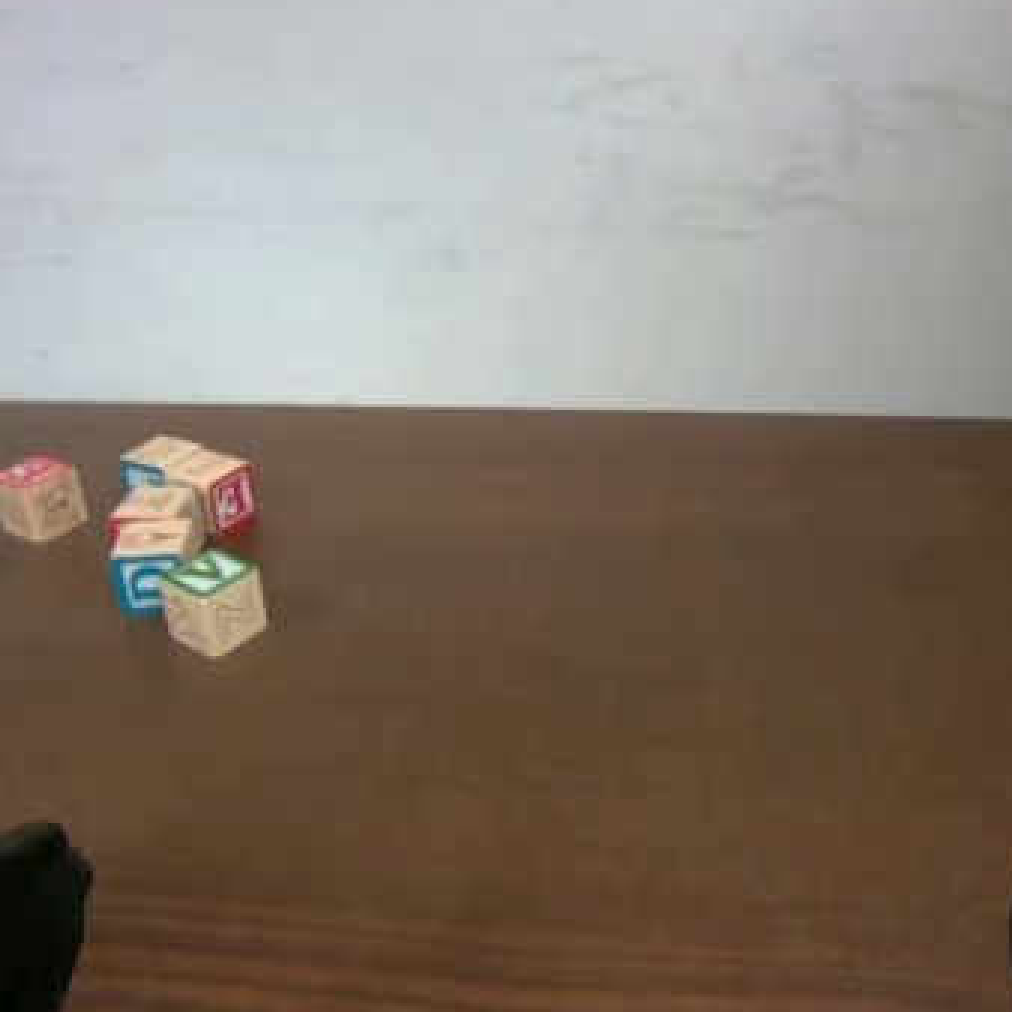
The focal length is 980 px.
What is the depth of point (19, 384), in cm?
64.3
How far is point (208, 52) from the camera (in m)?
0.536
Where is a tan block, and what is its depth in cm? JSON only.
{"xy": [34, 489], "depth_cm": 47.7}
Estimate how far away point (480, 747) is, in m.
0.359
